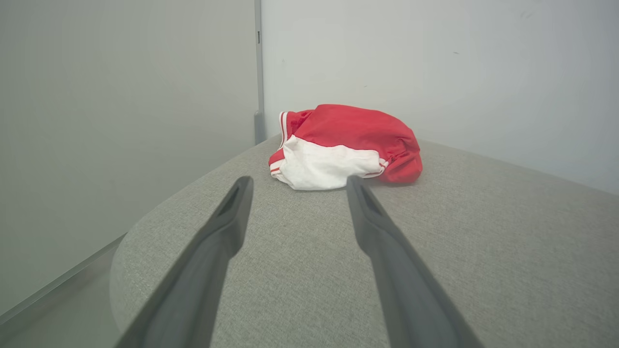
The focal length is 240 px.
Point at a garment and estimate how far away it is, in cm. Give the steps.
Location: (348, 135)
Edges: (276, 151), (416, 139)
Size in pixels = √((416 − 276)² + (151 − 139)²) = 141 px
True size ≈ 19.0 cm
Distance = focal length × true size / size in pixels = 240 × 19.0 / 141 = 32.3 cm
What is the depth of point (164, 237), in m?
0.273
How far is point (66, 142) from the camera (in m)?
0.440
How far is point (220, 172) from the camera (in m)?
0.378
